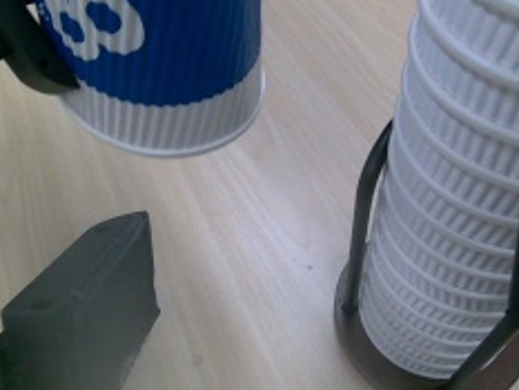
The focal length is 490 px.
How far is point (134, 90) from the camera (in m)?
0.140
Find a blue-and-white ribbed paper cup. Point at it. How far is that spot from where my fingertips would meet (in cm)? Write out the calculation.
Where the fingertips would meet: at (326, 236), depth ≈ 11.2 cm
Blue-and-white ribbed paper cup: at (145, 3), depth ≈ 11.7 cm
Ahead = object depth − fingertip depth = 11.7 − 11.2 = 0.5 cm
Right of the fingertips ≈ -4.4 cm
Down from the fingertips ≈ -5.6 cm
Straight-line distance = √(ahead² + right² + down²) = √(0.5² + (-4.4)² + (-5.6)²) = 7.1 cm
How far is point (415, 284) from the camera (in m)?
0.187
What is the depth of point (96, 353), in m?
0.072
